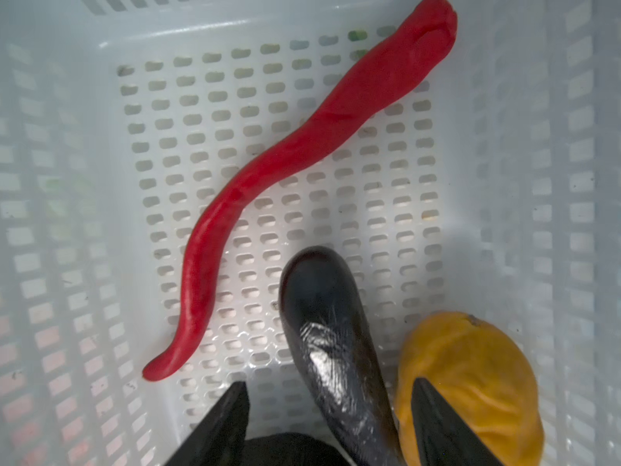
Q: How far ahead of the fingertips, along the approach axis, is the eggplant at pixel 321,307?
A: 2.8 centimeters
